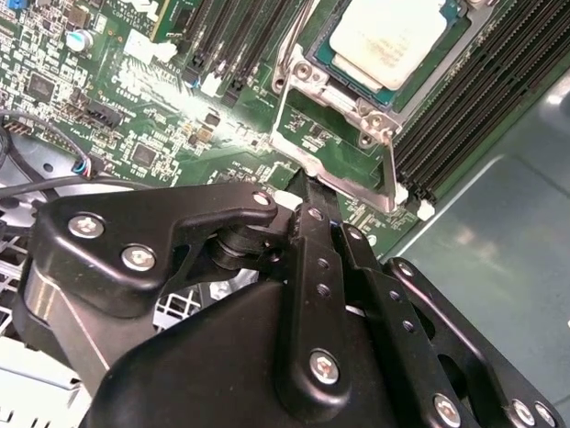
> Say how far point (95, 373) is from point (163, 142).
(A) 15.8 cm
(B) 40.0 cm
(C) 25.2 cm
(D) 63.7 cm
(A) 15.8 cm
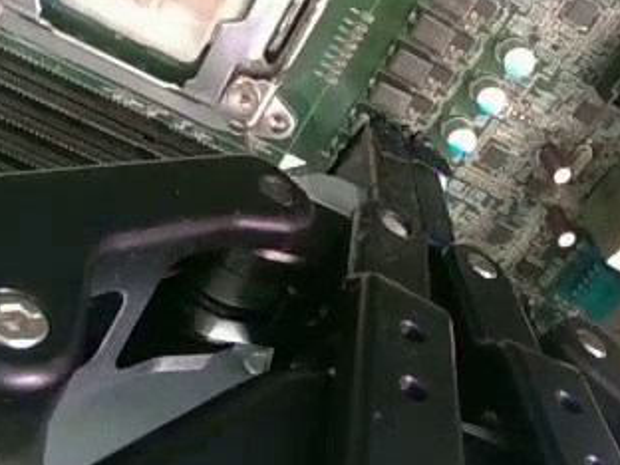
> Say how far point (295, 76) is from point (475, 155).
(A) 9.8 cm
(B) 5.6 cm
(B) 5.6 cm
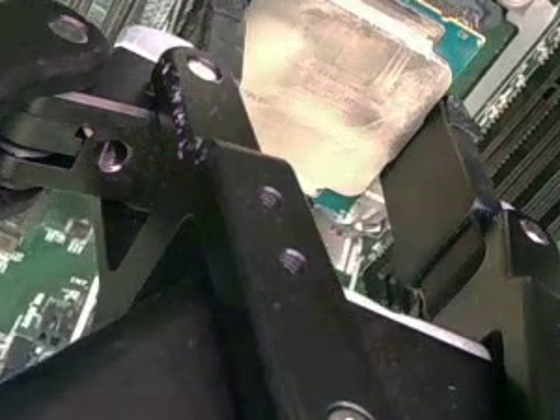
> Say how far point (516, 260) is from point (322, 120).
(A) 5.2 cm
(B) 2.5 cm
(A) 5.2 cm
